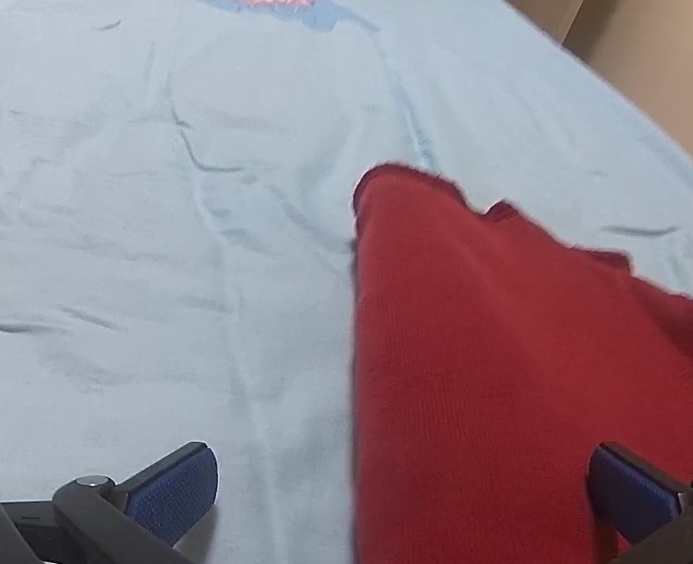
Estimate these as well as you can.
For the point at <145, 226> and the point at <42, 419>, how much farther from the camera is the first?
Approximately 9 cm
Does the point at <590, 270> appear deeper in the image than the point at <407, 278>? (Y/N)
Y
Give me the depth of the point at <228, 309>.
Approximately 23 cm
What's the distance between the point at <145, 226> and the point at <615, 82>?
Approximately 242 cm
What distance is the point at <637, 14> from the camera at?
Approximately 205 cm
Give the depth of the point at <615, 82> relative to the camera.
Approximately 217 cm
